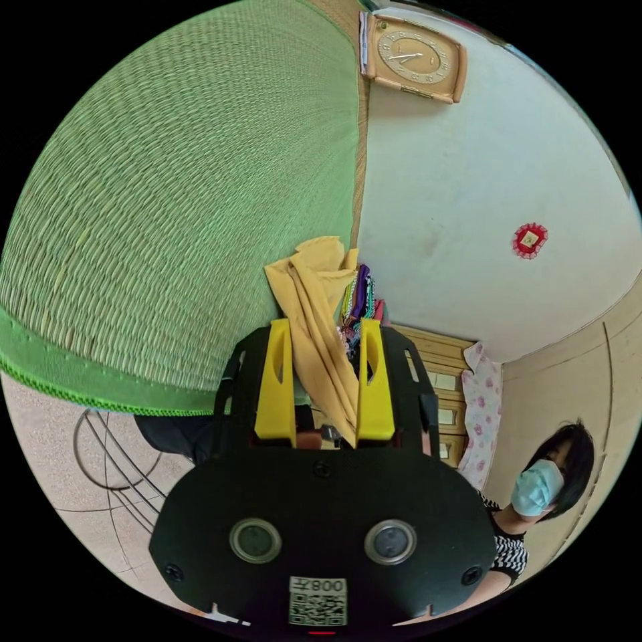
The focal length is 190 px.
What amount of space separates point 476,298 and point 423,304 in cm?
38.6

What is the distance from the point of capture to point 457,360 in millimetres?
1433

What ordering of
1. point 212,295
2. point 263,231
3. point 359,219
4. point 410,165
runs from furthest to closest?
point 359,219 > point 410,165 > point 263,231 > point 212,295

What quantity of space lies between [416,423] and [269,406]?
5.9 cm

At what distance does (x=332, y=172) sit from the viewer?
24.3 centimetres

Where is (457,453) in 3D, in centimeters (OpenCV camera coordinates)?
(115.9, 110.8, 114.9)

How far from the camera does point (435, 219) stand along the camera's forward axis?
2.156 feet

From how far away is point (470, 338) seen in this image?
146.6 cm

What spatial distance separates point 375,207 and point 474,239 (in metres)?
0.496

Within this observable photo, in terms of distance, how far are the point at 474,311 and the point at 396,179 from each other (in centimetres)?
110.5

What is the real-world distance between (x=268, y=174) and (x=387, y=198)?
2.456 feet

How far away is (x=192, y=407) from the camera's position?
7.7 centimetres

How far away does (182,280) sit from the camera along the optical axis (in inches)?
2.54

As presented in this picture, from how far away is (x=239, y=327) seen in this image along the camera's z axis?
0.116m

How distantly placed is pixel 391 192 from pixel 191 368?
84.3 centimetres

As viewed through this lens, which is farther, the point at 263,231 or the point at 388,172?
the point at 388,172

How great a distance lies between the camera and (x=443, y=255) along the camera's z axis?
2.666 feet

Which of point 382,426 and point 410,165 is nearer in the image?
point 382,426

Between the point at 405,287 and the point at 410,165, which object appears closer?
the point at 410,165

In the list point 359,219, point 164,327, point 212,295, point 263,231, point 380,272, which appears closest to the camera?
point 164,327

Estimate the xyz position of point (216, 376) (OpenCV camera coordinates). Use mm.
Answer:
(-63, 30, 97)

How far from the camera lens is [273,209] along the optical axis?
0.410 ft

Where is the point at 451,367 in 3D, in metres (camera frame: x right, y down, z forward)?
(1.124, 0.368, 1.420)
